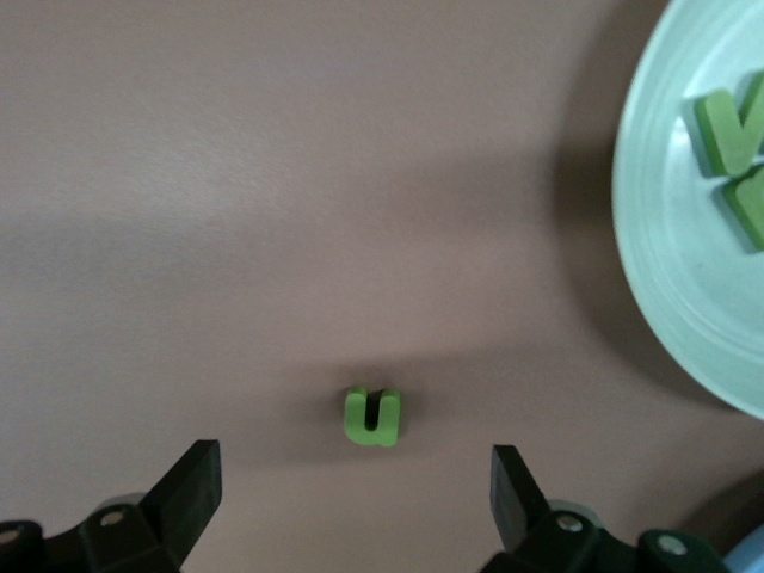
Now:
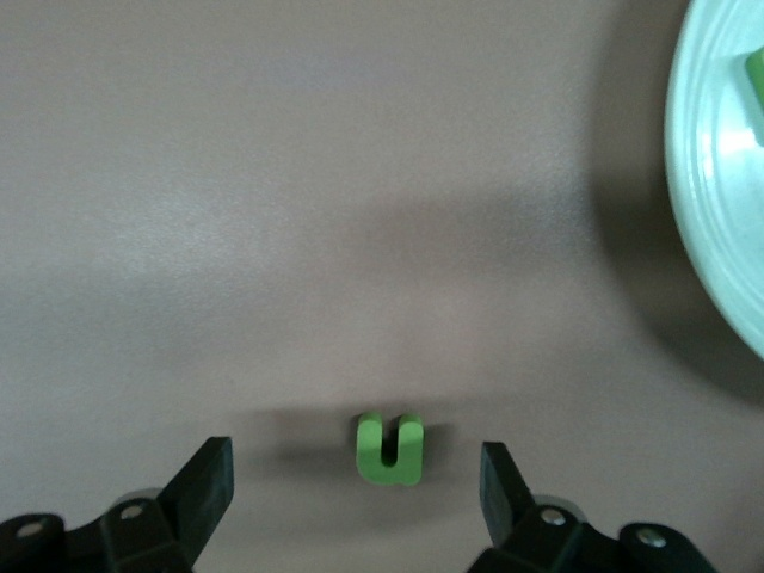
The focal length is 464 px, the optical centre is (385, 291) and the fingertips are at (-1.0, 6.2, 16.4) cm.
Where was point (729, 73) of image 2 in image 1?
[680, 111]
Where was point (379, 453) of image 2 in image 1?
[363, 419]
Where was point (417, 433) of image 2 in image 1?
[395, 405]
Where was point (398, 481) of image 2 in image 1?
[377, 442]
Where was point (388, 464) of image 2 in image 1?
[370, 429]
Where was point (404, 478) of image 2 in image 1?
[382, 440]
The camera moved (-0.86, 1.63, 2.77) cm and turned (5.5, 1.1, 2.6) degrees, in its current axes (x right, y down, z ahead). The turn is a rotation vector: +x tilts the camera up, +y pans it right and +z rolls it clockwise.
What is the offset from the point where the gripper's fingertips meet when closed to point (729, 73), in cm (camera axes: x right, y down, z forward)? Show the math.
Match in image 1: (680, 111)
Lens distortion: small
Without the rotation = (680, 111) rotated by (-5.5, -1.1, -2.6) degrees = (651, 150)
Disparity in x = 651 − 729 = -78 px
Pixels from centre = 651 − 385 = 266 px
Depth = (focal length × move right − pixels from centre × move ahead) ÷ disparity = (464 × (-0.86) − 266 × 2.77) ÷ (-78) = (-399.04 − 736.82) ÷ (-78) = -1135.86 ÷ (-78) = 14.6 cm
Right of the camera = (x − centre x) × depth ÷ focal length = (729 − 385) × 14.6 ÷ 464 = 10.8 cm
Down from the camera = (y − centre y) × depth ÷ focal length = (73 − 291) × 14.6 ÷ 464 = -6.9 cm
Offset = (right, down, depth) − fingertips = (10.8, -6.9, 14.6) − (-1.0, 6.2, 16.4) = (11.8, -13.1, -1.8) cm
Is that point where the fingertips would close? no
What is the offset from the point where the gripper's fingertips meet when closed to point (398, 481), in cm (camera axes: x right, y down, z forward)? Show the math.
Match in image 1: (377, 442)
Lens distortion: small
Without the rotation = (377, 442) rotated by (-5.5, -1.1, -2.6) degrees = (376, 493)
Disparity in x = 376 − 398 = -22 px
Pixels from centre = 376 − 385 = -9 px
Depth = (focal length × move right − pixels from centre × move ahead) ÷ disparity = (464 × (-0.86) − (-9) × 2.77) ÷ (-22) = (-399.04 − (-24.93)) ÷ (-22) = -374.11 ÷ (-22) = 17.0 cm
Right of the camera = (x − centre x) × depth ÷ focal length = (398 − 385) × 17.0 ÷ 464 = 0.5 cm
Down from the camera = (y − centre y) × depth ÷ focal length = (481 − 291) × 17.0 ÷ 464 = 7.0 cm
Offset = (right, down, depth) − fingertips = (0.5, 7.0, 17.0) − (-1.0, 6.2, 16.4) = (1.5, 0.8, 0.6) cm
Is that point where the fingertips would close? maybe
